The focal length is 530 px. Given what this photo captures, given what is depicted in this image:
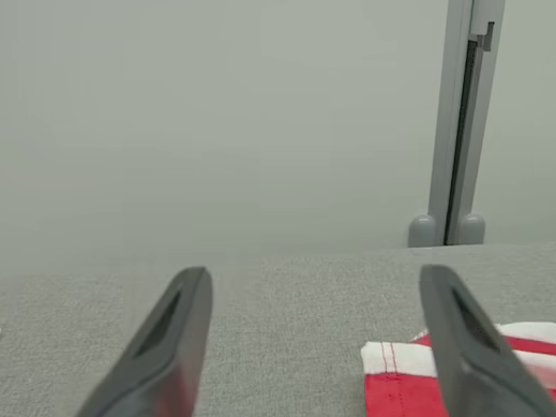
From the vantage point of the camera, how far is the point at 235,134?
70.8 cm

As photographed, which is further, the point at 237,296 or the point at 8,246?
the point at 8,246

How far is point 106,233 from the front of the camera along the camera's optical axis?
771mm

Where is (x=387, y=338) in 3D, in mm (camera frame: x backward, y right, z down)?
(-316, 68, 80)

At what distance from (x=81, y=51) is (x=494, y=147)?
0.545m

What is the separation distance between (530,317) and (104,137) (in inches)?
22.43

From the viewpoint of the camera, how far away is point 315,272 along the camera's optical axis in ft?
1.332

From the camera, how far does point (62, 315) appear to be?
378mm

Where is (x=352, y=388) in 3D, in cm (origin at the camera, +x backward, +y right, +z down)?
(-28.0, 4.1, 9.9)

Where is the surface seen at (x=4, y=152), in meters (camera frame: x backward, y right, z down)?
(-0.718, -0.351, -0.071)

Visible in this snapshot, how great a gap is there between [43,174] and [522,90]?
0.644 meters

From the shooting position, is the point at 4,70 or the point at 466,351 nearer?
the point at 466,351

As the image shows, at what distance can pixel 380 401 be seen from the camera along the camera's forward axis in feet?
0.811

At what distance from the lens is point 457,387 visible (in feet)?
0.258

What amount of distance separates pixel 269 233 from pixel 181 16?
0.307 metres

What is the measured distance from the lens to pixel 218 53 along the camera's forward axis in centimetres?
66.3

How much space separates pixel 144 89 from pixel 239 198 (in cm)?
18.7

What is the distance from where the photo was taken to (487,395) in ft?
0.238

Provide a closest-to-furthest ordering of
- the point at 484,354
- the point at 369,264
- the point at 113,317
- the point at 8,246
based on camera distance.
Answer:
the point at 484,354 → the point at 113,317 → the point at 369,264 → the point at 8,246

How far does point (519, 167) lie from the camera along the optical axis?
0.725 meters

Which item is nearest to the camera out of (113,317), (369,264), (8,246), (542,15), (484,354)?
(484,354)

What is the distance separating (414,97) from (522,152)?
17.9 cm

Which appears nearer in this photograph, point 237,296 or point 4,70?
point 237,296
